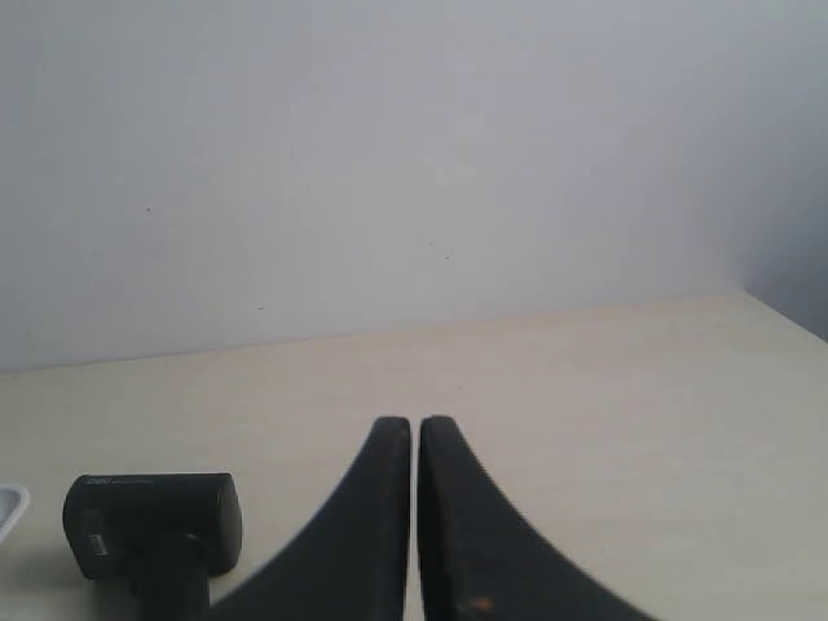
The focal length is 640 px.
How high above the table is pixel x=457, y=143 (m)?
approximately 0.203 m
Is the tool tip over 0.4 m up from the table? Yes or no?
no
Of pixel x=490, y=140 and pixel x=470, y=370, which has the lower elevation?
pixel x=470, y=370
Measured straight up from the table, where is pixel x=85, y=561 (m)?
approximately 0.024 m
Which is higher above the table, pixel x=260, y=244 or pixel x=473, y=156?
pixel x=473, y=156
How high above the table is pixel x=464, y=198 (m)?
approximately 0.146 m
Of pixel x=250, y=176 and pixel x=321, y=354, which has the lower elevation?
pixel x=321, y=354
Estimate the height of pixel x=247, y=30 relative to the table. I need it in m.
approximately 0.321 m
